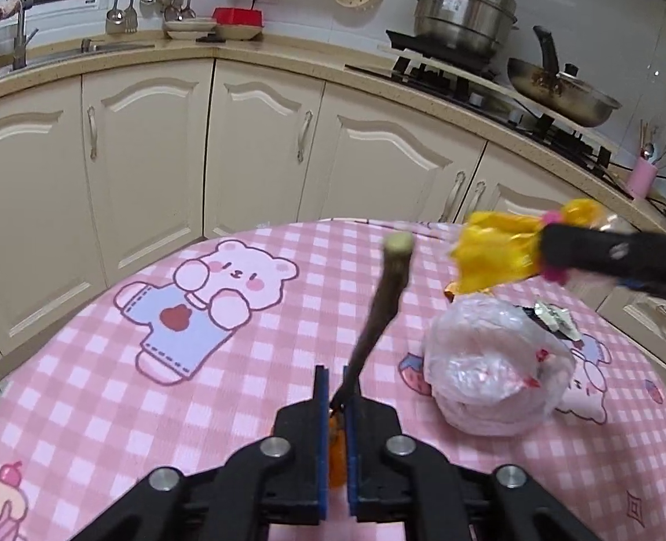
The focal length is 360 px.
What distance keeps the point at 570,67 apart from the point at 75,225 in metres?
1.39

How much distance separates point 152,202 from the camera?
1.00 metres

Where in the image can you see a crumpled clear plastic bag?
[497, 374]

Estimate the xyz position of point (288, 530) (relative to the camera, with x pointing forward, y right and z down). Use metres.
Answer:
(0.123, -0.019, 0.112)

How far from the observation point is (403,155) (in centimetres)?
77.5

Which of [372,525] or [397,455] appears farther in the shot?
[372,525]

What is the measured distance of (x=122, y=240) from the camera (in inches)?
37.88

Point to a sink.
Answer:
[17,50]

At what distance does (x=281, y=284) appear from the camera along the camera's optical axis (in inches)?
9.72

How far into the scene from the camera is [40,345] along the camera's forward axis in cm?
78.9

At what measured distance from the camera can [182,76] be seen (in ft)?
2.79

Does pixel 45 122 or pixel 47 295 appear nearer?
pixel 45 122

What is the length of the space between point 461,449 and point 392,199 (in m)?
0.72

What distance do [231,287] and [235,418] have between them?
9.7 centimetres

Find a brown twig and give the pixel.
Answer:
(379,305)

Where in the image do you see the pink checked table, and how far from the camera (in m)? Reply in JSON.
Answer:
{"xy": [98, 380], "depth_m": 0.154}

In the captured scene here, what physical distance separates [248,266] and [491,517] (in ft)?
0.74

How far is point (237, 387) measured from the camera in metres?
0.18

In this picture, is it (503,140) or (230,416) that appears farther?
(503,140)

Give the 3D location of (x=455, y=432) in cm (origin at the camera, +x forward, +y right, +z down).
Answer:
(18.0, 7.0, 9.2)

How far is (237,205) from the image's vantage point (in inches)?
44.42
